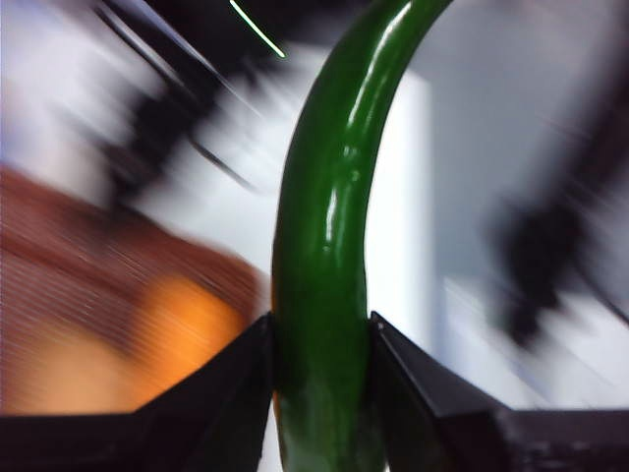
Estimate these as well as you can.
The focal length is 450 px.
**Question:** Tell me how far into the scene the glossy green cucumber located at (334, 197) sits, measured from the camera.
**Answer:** 10.9 centimetres.

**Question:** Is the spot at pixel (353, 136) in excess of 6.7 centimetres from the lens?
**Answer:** Yes.

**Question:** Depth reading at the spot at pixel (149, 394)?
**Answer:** 31.6 centimetres.

